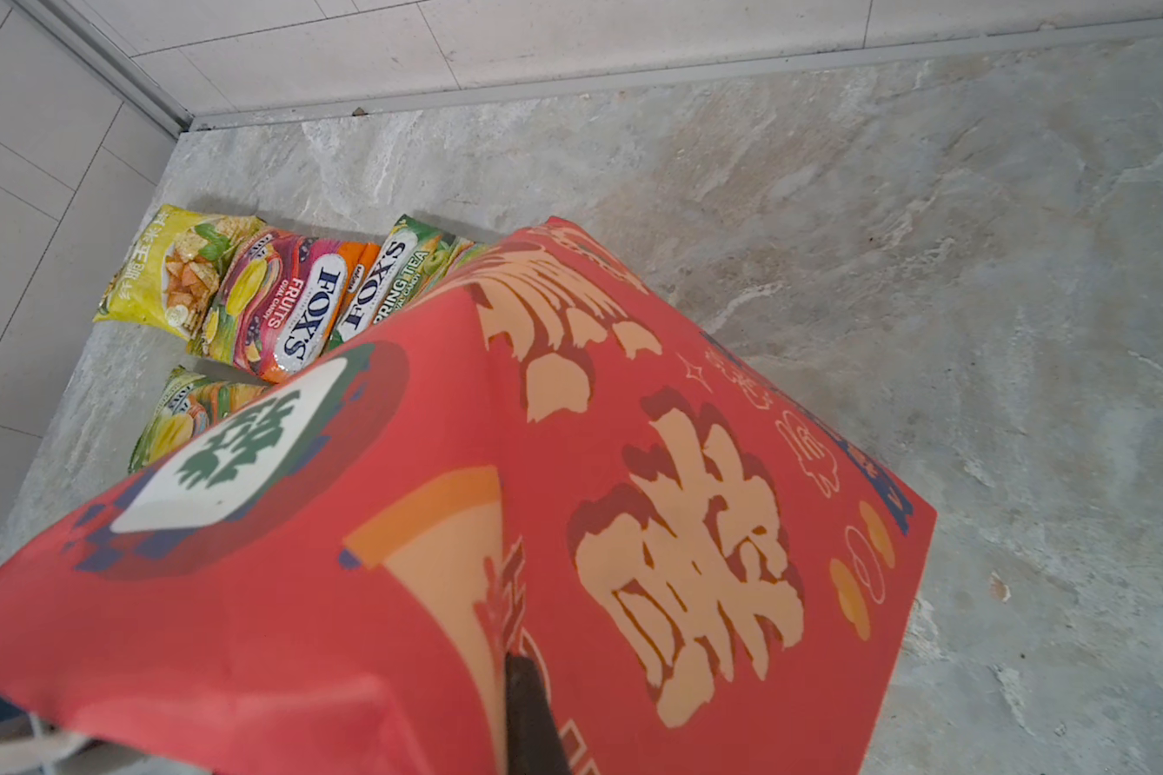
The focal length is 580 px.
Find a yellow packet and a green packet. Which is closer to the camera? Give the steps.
Yellow packet: at (164, 285), depth ≈ 53.7 cm
Green packet: at (414, 256), depth ≈ 44.8 cm
Compare the depths: 44.8 < 53.7
Closer to the camera: green packet
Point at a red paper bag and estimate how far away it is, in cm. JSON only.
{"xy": [529, 477], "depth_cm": 12.6}
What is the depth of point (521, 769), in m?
0.07
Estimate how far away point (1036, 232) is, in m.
0.32
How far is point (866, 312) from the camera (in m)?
0.34
